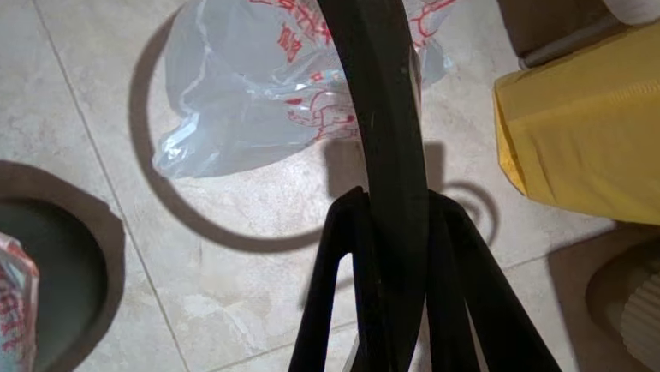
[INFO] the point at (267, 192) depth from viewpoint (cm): 68.4
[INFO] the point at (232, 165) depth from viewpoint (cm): 59.5
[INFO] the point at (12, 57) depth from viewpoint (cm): 68.3
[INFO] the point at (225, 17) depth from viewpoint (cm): 49.6
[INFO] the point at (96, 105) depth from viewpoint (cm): 68.2
